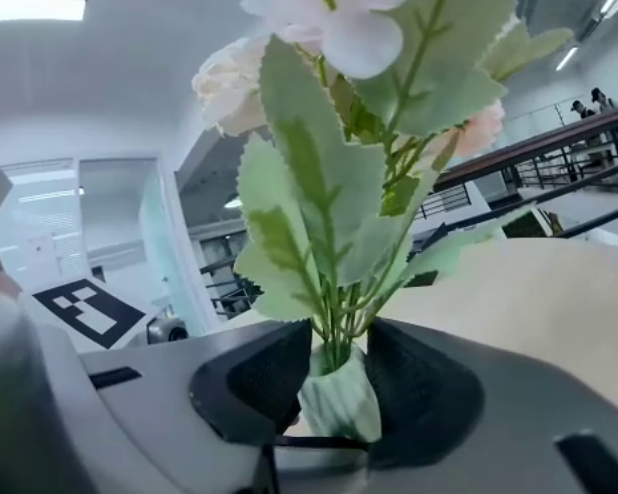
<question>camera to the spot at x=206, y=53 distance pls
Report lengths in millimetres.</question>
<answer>1241 mm</answer>
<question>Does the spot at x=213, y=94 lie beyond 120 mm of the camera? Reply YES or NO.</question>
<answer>NO</answer>
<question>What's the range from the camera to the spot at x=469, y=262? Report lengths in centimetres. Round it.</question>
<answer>37 cm</answer>
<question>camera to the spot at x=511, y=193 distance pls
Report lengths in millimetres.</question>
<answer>3365 mm</answer>
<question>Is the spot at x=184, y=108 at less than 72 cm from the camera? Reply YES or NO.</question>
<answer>NO</answer>
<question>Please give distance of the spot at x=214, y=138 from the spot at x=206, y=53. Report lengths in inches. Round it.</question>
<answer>32 in</answer>
